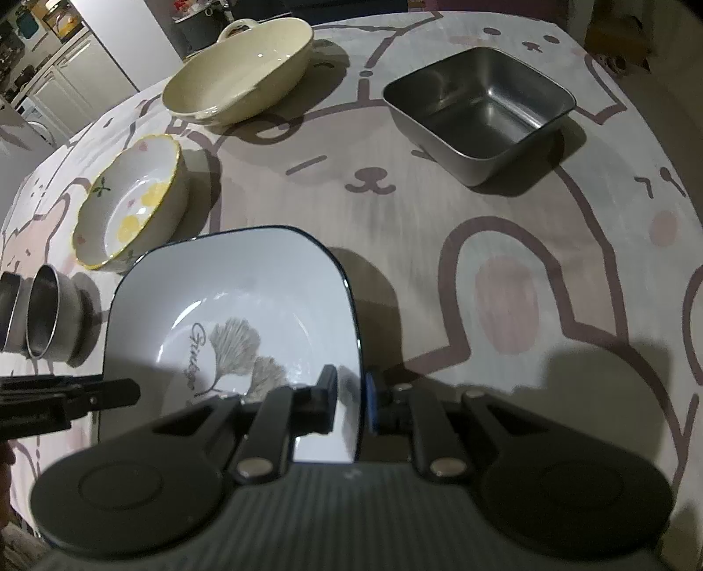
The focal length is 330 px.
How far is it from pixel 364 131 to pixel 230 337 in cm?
19.3

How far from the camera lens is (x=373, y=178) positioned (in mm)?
230

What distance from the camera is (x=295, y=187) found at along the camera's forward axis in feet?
0.79

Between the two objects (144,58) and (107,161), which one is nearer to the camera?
(107,161)

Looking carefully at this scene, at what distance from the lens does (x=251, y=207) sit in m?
0.24

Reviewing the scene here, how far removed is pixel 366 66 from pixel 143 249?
0.933 ft

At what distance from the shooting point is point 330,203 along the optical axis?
23.0 centimetres

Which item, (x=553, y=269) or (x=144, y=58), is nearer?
(x=553, y=269)

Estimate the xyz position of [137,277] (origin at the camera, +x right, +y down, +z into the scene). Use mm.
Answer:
(-139, -13, 177)

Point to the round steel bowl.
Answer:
[44, 316]

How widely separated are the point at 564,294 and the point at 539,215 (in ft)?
0.19

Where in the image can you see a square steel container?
(479, 106)

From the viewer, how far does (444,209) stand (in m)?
0.21

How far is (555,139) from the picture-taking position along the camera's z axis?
0.21 m

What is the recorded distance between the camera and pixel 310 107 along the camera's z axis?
274 mm

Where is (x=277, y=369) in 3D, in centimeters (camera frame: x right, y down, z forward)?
(-4.2, 4.0, 17.6)

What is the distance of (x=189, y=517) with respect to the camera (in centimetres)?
3.9

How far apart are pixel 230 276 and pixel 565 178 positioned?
9.83 inches

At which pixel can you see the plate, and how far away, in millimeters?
[246,286], 188 millimeters

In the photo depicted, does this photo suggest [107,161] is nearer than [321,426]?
No
